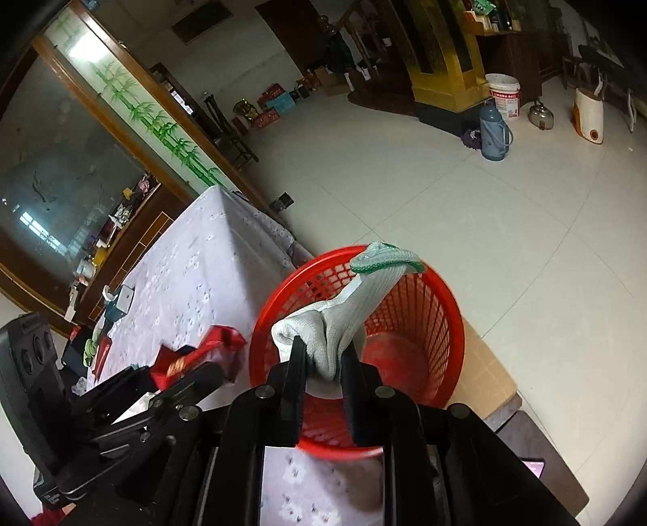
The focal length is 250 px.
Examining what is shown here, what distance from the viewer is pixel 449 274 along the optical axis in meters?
0.99

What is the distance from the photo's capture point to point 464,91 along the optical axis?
1.11 meters

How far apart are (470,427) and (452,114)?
1.92 meters

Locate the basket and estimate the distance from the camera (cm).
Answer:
(445, 324), 19.6 cm

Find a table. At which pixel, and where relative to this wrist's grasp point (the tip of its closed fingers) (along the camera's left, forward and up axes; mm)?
(194, 259), offset (278, 375, 80)

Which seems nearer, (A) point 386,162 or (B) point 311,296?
(B) point 311,296

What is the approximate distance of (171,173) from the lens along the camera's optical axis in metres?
0.99

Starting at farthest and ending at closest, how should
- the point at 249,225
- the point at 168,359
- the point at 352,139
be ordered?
the point at 352,139 → the point at 249,225 → the point at 168,359

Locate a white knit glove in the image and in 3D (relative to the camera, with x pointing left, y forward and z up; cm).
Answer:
(344, 320), at (-1.1, 10.8, -1.8)

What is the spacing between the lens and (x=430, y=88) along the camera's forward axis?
4.064ft

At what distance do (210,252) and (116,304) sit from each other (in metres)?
0.43

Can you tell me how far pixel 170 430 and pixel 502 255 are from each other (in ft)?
4.03

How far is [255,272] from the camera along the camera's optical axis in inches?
17.21

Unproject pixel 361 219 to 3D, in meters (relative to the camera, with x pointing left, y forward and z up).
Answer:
(-0.248, 1.398, 0.344)

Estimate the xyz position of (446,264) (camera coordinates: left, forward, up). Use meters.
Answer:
(-0.581, 1.024, 0.070)

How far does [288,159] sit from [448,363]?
98.04 inches

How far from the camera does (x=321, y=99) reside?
9.831 feet

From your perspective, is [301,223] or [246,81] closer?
[301,223]

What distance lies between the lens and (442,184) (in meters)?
1.25

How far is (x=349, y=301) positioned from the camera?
0.12 metres
